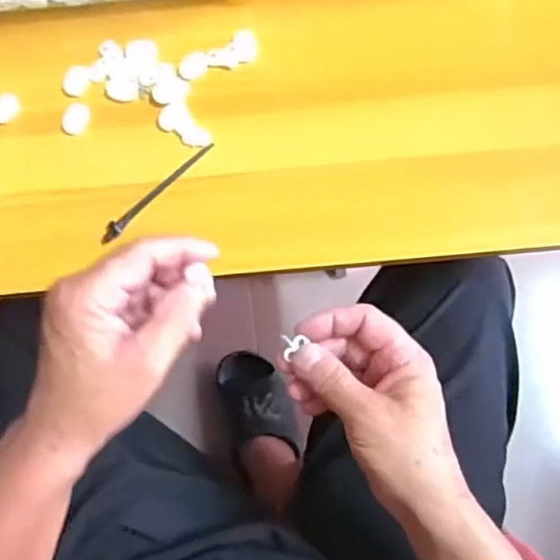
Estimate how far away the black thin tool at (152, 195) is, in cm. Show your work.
Edge pixels: (102, 244), (211, 142)
Physical size across the view ~ 10.9 cm
Apparent size = sqrt((211 - 102)**2 + (244 - 142)**2) = 149 px
Focal length ~ 630 px
Distance from the camera = focal length * physical size / apparent size = 630 * 10.9 / 149 = 46.1 cm
